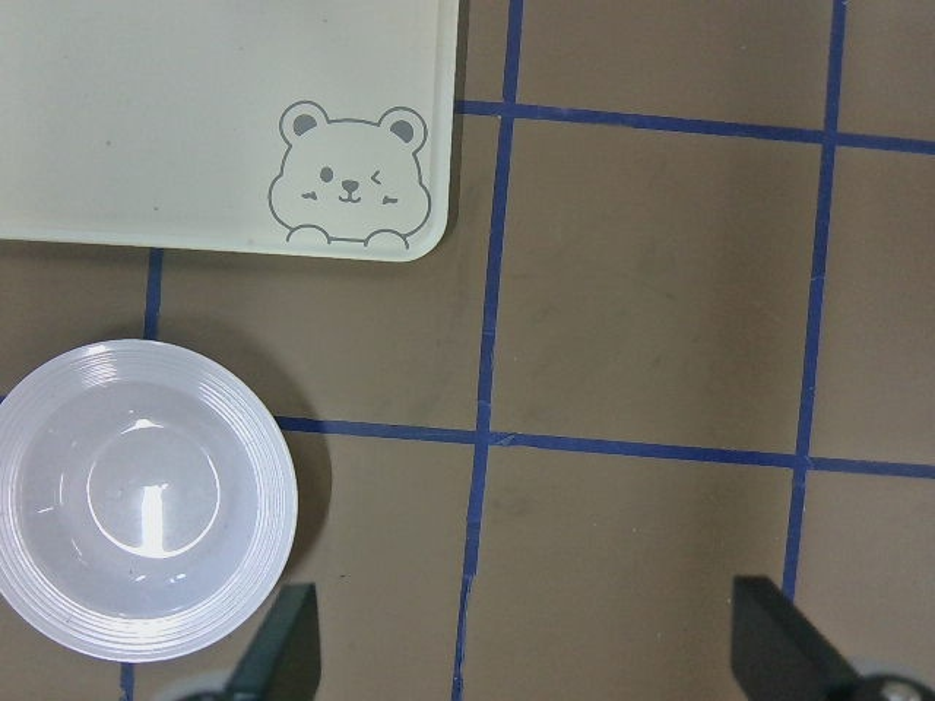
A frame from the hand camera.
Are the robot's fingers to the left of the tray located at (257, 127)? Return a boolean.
False

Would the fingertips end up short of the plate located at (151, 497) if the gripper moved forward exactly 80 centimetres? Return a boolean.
False

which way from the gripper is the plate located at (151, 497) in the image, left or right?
Left.

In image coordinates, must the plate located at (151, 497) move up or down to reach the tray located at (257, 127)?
Up.

